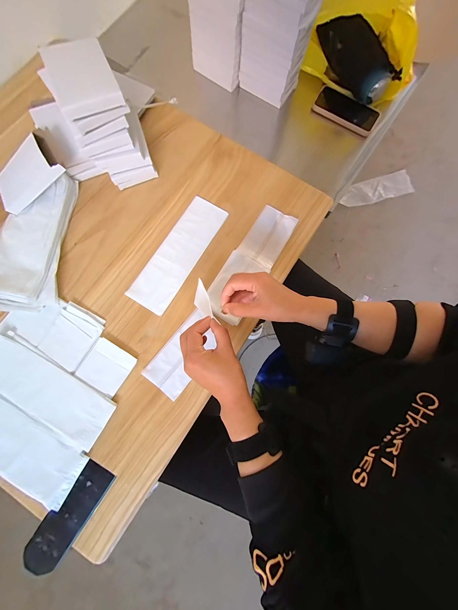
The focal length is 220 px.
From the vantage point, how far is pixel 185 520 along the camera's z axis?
0.84 metres

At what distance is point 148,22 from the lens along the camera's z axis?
1.945ft

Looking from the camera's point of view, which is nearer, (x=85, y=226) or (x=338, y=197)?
(x=85, y=226)

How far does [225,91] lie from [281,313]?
2.172 feet

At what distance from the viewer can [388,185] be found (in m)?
1.11

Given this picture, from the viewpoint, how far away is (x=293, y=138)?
2.058 ft

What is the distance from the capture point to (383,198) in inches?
42.91

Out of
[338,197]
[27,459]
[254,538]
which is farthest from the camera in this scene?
[338,197]

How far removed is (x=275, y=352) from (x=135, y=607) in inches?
42.51

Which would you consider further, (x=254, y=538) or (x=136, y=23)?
(x=136, y=23)

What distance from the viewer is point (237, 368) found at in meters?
0.29

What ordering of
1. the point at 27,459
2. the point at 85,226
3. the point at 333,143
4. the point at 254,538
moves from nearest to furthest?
the point at 254,538, the point at 27,459, the point at 85,226, the point at 333,143

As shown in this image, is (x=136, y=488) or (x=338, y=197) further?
(x=338, y=197)

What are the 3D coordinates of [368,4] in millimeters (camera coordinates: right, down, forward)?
(299, -642, 476)

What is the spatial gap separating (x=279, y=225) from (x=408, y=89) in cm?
59.9

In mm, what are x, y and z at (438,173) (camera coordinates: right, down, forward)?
(1056, -665, 1127)

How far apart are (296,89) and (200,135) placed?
0.977 feet

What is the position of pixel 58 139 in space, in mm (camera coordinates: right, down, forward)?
(-310, -302, 406)

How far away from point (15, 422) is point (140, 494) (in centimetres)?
24.2

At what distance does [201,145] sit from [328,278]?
29.76 inches

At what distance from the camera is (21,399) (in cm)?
38.5

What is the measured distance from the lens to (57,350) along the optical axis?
1.332ft

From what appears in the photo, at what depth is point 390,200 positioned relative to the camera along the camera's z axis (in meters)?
1.08
